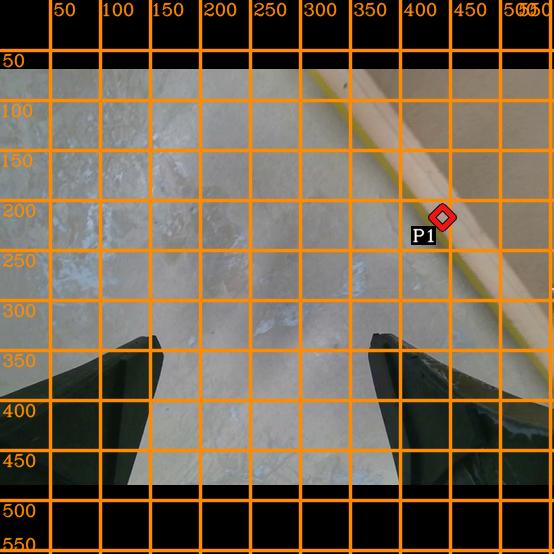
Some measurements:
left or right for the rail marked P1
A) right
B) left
A
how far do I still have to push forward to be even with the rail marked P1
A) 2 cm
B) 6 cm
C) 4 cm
B
